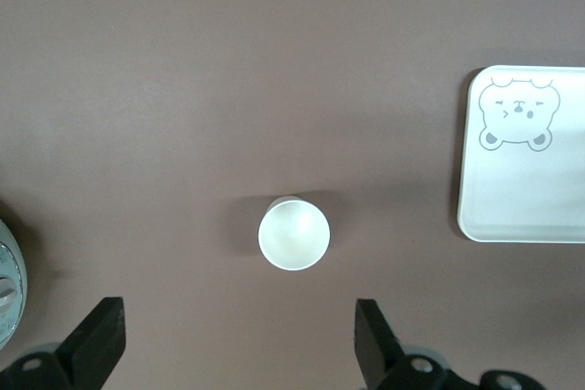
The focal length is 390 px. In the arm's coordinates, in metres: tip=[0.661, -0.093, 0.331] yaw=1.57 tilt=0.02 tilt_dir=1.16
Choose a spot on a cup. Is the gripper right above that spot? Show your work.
Cup: pixel (294, 228)
Where the gripper would land: (252, 195)
Error right in the picture ~ 0.050 m
Error up in the picture ~ -0.038 m
Picture right, in the arm's axes = (cos(yaw), sin(yaw)) = (cos(1.57), sin(1.57)) = (0.001, 1.000)
Picture up, in the arm's axes = (-sin(yaw), cos(yaw)) = (-1.000, 0.001)
Move = error right * picture right + error up * picture up = 0.050 * (0.001, 1.000) + (-0.038) * (-1.000, 0.001) = (0.038, 0.050) m
New position = tip + move = (0.661, -0.093) + (0.038, 0.050) = (0.699, -0.043) m
Distance to move = sqrt(0.038**2 + 0.050**2) = 0.063 m
Lined up (within 0.02 m)? 0.063 >= 0.02, so no
